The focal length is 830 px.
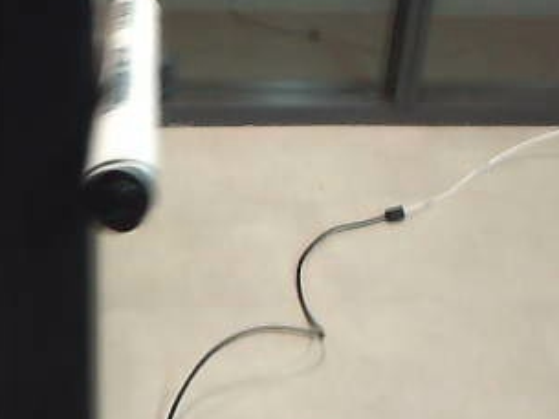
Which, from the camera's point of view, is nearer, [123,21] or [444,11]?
[123,21]

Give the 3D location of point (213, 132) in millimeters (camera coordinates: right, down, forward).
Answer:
(-148, -173, 1862)

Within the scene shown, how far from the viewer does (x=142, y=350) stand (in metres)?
1.346

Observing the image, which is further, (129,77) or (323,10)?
(323,10)

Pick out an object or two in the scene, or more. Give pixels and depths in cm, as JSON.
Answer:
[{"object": "marker pen", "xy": [125, 105], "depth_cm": 20.5}]

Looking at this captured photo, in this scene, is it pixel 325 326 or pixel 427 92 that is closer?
pixel 325 326

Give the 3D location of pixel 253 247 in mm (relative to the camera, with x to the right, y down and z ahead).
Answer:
(-48, 71, 1561)

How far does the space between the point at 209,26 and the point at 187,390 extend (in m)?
0.816

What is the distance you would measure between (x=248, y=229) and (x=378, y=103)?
1.637 feet

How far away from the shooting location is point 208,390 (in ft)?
4.221

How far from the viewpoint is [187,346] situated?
136.1 centimetres

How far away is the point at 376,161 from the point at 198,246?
481 millimetres

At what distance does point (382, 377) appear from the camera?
4.406 ft

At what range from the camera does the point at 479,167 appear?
1855mm

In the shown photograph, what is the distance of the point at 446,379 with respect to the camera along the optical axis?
1.352m

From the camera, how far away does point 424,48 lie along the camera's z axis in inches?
71.68

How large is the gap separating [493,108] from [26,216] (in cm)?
183.8

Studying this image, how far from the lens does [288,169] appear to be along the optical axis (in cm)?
176.6
